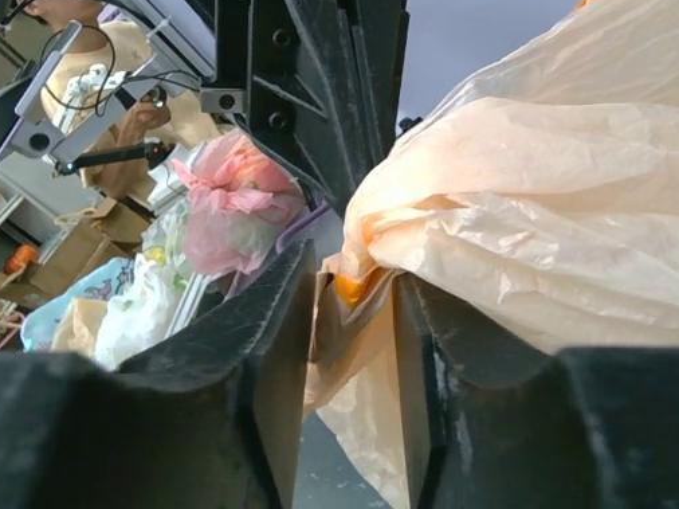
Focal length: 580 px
The distance from the gripper fingertips to the plastic bag seen at (671, 216) is what? Use cm. 7.5 cm
